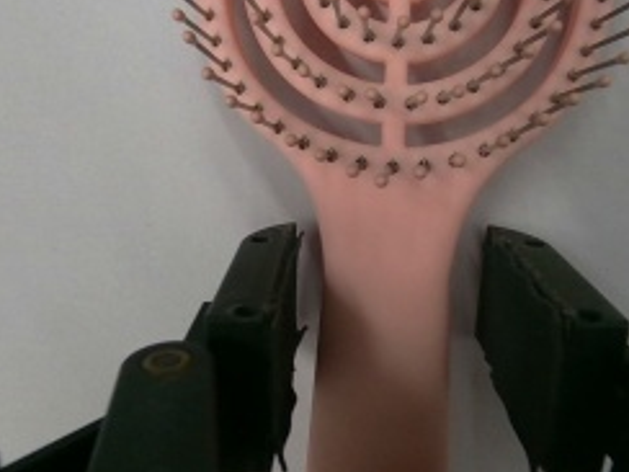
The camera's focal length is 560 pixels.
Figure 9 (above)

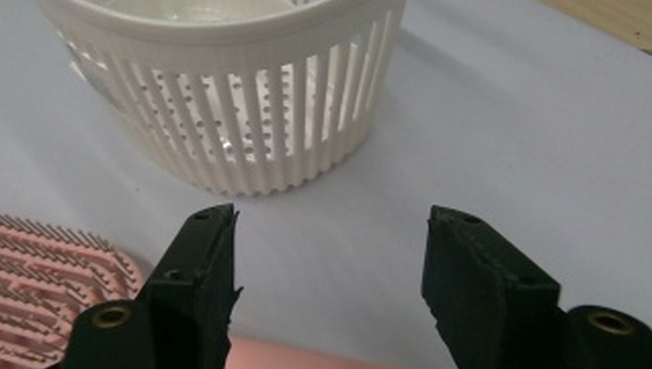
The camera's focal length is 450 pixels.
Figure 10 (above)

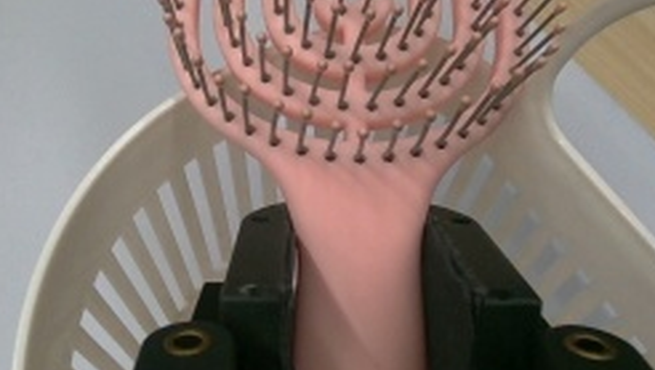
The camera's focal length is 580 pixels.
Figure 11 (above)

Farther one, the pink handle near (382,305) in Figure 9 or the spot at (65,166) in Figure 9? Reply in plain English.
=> Farther: the spot at (65,166) in Figure 9
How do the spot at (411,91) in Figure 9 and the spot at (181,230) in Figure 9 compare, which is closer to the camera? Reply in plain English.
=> It looks like the spot at (411,91) in Figure 9 is nearer.
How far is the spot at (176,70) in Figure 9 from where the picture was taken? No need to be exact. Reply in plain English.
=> It's about 108 millimetres away.
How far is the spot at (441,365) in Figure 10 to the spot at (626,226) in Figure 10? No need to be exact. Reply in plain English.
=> Roughly 107 millimetres.
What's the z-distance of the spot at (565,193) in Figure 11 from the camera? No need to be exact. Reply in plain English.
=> Roughly 103 millimetres.
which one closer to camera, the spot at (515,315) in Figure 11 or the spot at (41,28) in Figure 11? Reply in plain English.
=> The spot at (515,315) in Figure 11, it seems.
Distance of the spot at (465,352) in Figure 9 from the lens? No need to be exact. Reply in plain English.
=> Looks like 110 millimetres.
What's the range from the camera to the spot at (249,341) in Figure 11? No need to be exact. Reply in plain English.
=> Roughly 69 millimetres.
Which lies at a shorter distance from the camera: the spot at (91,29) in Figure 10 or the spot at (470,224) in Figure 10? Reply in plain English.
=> Should be the spot at (470,224) in Figure 10.
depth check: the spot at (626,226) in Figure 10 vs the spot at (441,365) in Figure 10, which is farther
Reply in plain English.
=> The spot at (626,226) in Figure 10 is more distant.
